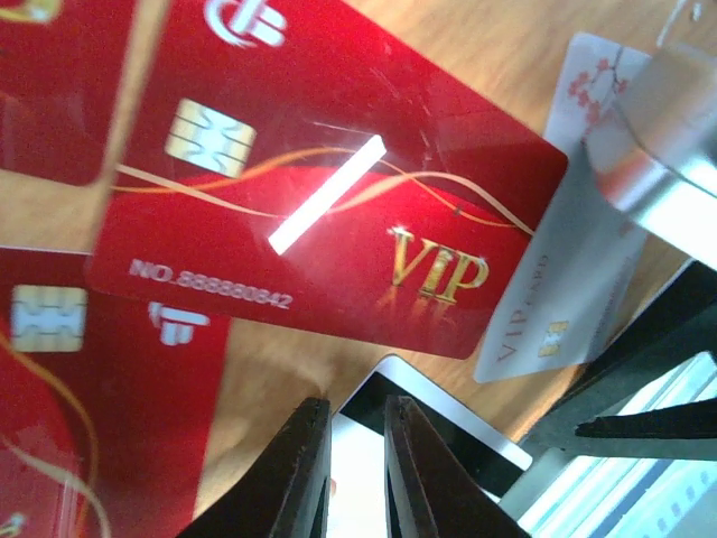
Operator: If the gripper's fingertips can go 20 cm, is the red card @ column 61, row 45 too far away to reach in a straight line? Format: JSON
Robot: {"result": false}
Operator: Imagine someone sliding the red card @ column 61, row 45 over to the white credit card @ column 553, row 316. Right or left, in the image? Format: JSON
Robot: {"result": "right"}
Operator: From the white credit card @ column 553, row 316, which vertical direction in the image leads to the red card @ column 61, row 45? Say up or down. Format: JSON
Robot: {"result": "up"}
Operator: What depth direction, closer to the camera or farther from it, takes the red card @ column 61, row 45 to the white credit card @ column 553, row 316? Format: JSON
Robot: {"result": "farther"}
